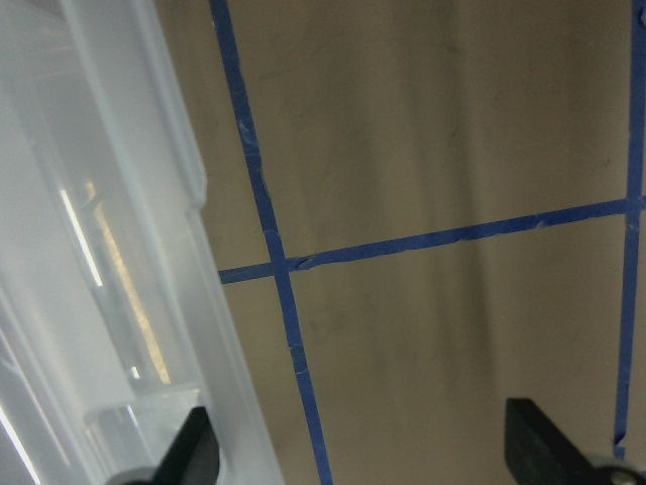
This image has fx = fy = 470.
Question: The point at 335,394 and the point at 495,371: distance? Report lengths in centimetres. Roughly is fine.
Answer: 12 centimetres

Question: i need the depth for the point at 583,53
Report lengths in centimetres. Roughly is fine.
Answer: 27 centimetres

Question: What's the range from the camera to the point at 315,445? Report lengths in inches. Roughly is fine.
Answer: 14 inches

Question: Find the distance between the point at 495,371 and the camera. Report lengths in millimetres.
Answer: 347 millimetres

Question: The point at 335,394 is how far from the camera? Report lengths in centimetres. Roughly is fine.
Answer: 35 centimetres

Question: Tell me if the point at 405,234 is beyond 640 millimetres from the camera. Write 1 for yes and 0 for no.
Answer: 0

